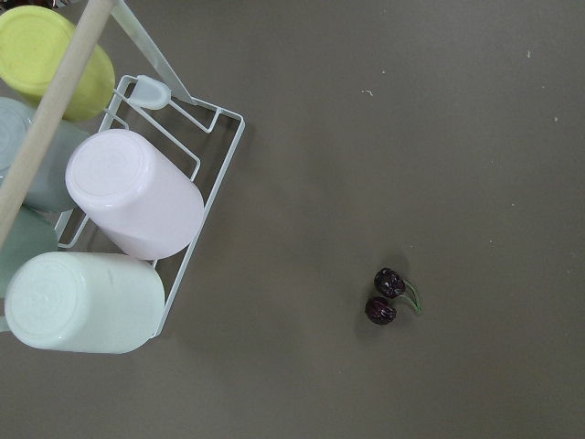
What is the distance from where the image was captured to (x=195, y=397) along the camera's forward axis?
1.274 ft

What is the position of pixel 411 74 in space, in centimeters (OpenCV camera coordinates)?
(11.9, -14.8, 42.6)

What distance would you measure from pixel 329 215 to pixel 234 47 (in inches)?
7.84

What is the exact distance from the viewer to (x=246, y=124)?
424 millimetres

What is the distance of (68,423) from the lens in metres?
0.389

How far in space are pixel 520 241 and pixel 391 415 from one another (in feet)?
0.656

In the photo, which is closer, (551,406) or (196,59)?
(551,406)

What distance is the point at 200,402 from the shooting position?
388mm

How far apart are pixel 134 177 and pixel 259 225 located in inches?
6.65

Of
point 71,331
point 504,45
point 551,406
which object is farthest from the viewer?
point 504,45

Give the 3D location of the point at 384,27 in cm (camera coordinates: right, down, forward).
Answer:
(9.3, -19.8, 43.4)

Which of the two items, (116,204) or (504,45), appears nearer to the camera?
(116,204)

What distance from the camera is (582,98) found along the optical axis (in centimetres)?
41.7

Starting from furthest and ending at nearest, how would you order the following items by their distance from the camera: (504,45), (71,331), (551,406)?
1. (504,45)
2. (551,406)
3. (71,331)

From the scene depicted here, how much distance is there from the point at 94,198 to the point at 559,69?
1.450 ft

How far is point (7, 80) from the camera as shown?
0.271m

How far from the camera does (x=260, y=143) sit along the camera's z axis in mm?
421

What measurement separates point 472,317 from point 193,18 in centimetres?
40.5

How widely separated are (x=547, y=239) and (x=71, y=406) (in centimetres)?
46.9

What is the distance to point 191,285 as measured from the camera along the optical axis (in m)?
0.403

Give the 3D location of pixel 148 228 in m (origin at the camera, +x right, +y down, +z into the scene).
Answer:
(-0.095, 0.004, 0.280)

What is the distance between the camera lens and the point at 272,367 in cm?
39.0

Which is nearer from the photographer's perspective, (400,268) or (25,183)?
(25,183)
